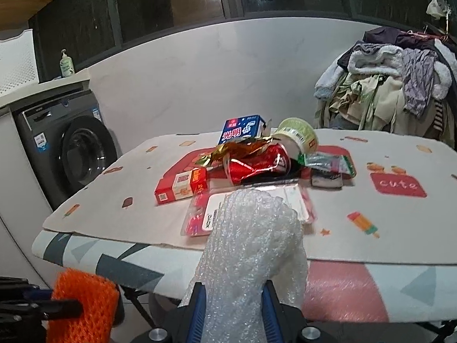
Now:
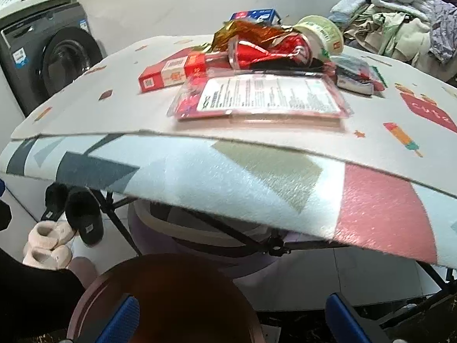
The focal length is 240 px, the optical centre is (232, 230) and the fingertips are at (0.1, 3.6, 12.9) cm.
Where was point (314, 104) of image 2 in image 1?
[290, 213]
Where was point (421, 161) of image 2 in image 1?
[378, 242]
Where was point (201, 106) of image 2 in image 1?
[205, 225]
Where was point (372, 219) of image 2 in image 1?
[329, 301]
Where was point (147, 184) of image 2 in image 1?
[171, 287]
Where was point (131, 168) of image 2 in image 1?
[157, 274]
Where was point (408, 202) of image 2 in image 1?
[361, 282]
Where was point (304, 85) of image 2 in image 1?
[283, 195]
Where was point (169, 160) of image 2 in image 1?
[185, 269]
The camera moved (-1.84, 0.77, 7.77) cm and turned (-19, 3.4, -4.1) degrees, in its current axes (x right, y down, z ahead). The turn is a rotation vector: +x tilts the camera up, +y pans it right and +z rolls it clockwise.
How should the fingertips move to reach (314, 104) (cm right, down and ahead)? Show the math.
Match in image 1: (290, 213)
Lens distortion: too large to triangulate
Depth by eye ≈ 18.6 cm
Right of the camera ≈ 7.4 cm
Down from the camera ≈ -11.4 cm
Offset = (right, down, depth) - fingertips = (7.4, -11.4, 18.6) - (0.1, 3.6, 12.9) = (7.3, -15.0, 5.7) cm
Between the fingers? no
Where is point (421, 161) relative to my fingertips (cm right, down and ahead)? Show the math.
Match in image 1: (378, 242)
Lens distortion: too large to triangulate
Depth by eye ≈ 15.9 cm
Right of the camera ≈ 17.0 cm
Down from the camera ≈ -6.2 cm
Offset = (right, down, depth) - fingertips = (17.0, -6.2, 15.9) - (0.1, 3.6, 12.9) = (16.9, -9.8, 3.0) cm
Between the fingers? no
